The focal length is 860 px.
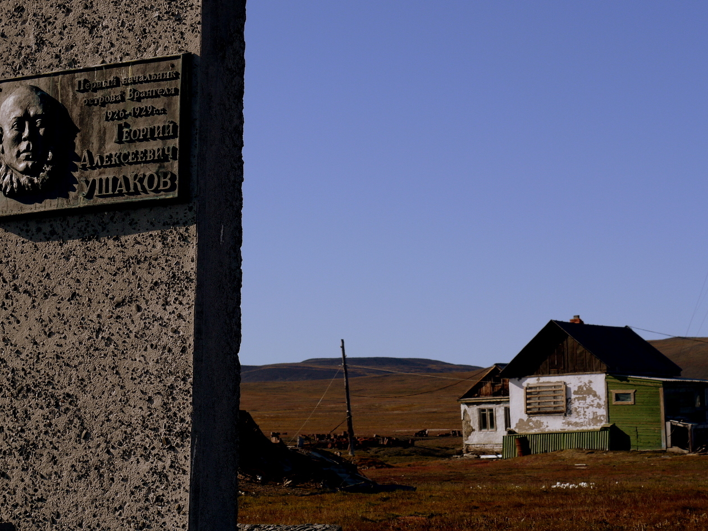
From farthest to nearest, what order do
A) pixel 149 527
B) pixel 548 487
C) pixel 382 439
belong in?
pixel 382 439
pixel 548 487
pixel 149 527

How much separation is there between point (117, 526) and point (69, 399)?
518 millimetres

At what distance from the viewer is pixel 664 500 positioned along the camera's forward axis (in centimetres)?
1265

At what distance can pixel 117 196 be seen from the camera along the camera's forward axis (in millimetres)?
3444

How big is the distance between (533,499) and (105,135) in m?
11.6

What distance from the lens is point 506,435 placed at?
128 feet

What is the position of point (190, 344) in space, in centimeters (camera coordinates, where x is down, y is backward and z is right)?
(29, -323, -61)

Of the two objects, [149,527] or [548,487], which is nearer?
[149,527]

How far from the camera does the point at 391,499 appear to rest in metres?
14.4

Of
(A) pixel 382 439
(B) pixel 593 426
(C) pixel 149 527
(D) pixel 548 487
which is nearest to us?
(C) pixel 149 527

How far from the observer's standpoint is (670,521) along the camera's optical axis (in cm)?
1026

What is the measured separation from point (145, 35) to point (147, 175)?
577 mm

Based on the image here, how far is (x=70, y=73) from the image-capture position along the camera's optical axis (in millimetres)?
3576

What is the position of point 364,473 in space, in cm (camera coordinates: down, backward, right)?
(661, -2751, 33)

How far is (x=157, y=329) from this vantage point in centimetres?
330

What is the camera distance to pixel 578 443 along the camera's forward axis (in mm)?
36806

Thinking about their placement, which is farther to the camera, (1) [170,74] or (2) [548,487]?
(2) [548,487]

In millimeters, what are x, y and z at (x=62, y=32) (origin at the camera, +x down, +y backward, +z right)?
(-977, -3625, -1218)

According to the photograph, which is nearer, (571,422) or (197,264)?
(197,264)

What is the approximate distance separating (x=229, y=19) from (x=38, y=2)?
2.66 ft

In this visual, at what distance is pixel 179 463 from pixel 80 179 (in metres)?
1.22

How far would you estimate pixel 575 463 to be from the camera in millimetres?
30951

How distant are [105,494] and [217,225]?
1.11 metres
